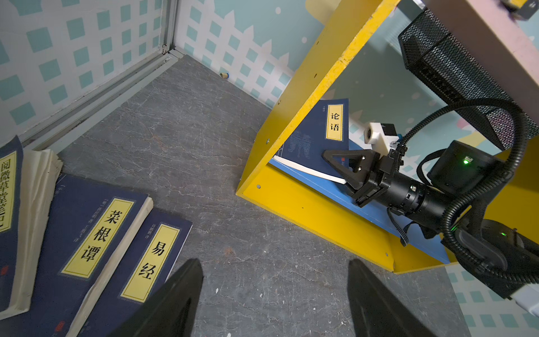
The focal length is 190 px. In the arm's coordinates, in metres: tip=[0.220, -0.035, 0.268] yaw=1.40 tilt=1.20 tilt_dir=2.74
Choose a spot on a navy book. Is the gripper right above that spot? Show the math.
Navy book: at (315, 131)
Spot straight below the gripper: (181, 306)
Offset right in the image: about 0.147 m
Offset up in the image: about 0.254 m
Image right, in the arm's axes = (cos(yaw), sin(yaw)) = (cos(1.40), sin(1.40)) = (0.170, 0.985)
Image up, in the arm's axes = (-sin(yaw), cos(yaw)) = (-0.985, 0.170)
Move = offset right * image right + offset up * image up = 0.147 * (0.170, 0.985) + 0.254 * (-0.985, 0.170) = (-0.225, 0.188) m
Goal = tip + move = (0.220, -0.035) + (-0.225, 0.188) = (-0.005, 0.153) m
Length of the move = sqrt((-0.225)^2 + 0.188^2) = 0.293 m
Lined up (within 0.02 m)? 0.293 >= 0.02, so no
